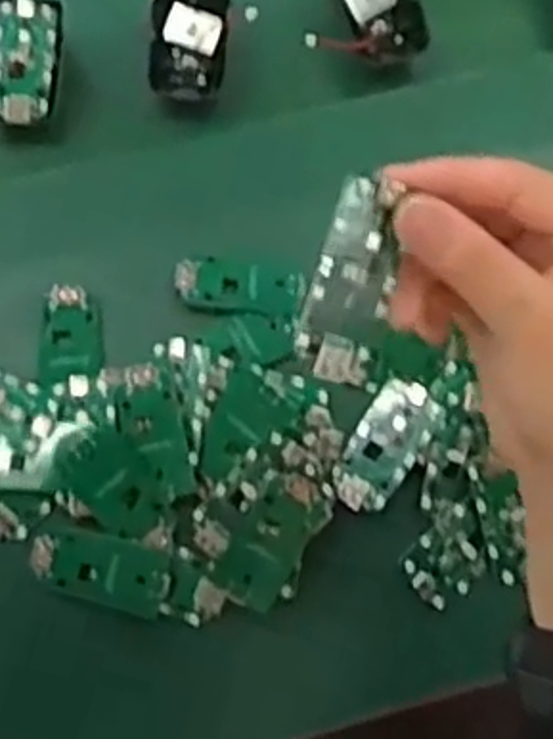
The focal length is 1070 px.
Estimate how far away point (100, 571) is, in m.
0.488
